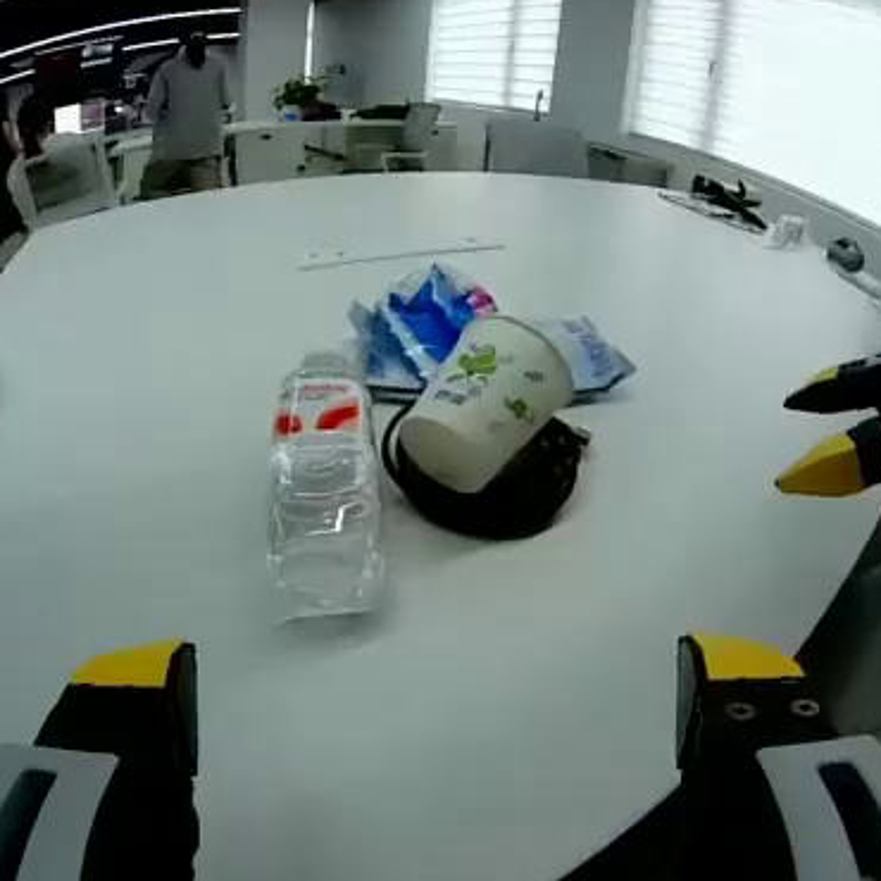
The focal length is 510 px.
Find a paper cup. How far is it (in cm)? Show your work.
Pixel: (505, 379)
Endpoints: (418, 465), (544, 336)
Span in the image = sqrt((544 - 418)^2 + (465 - 336)^2) = 180 px
Real span ≈ 9.7 cm
Distance = focal length * real span / span in the image = 510 * 9.7 / 180 = 27.5 cm
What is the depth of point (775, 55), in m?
1.526
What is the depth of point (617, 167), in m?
2.110
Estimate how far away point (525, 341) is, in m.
0.264
